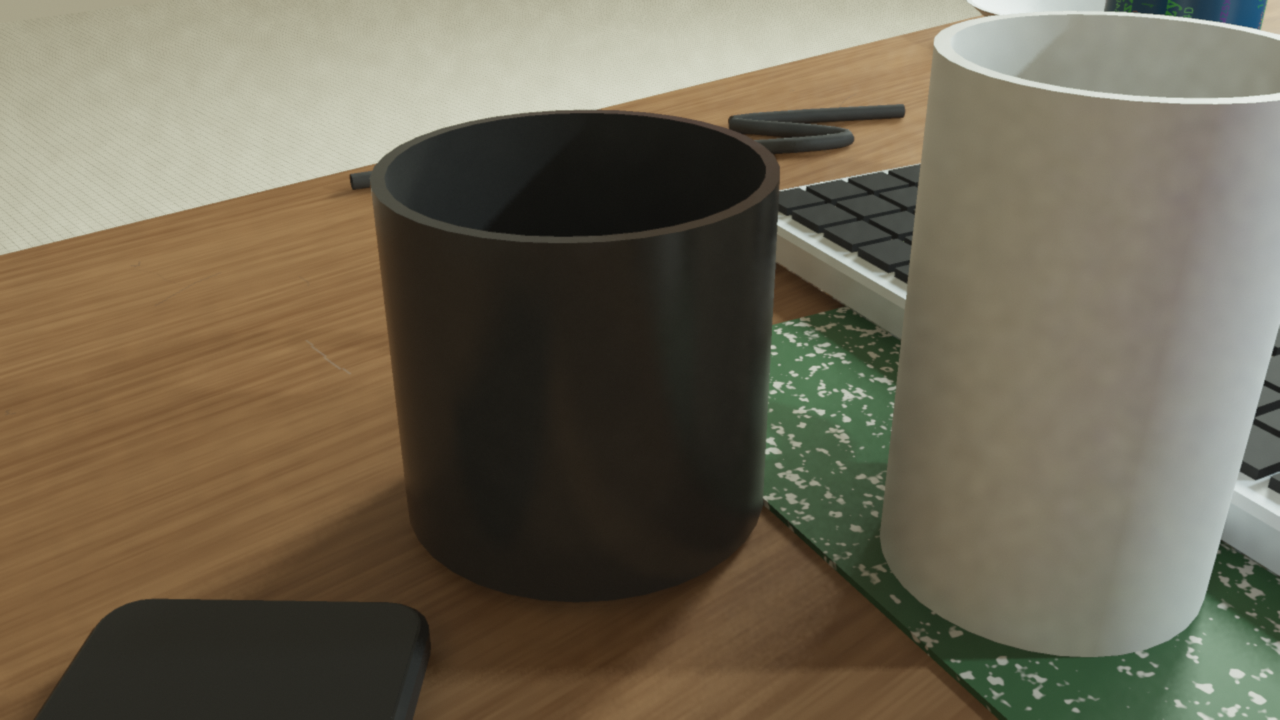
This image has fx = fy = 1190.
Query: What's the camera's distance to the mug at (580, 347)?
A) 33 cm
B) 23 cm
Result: B
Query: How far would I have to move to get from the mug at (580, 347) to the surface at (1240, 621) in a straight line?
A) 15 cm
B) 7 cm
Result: A
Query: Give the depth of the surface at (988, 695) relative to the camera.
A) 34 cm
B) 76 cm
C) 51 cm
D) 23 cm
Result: D
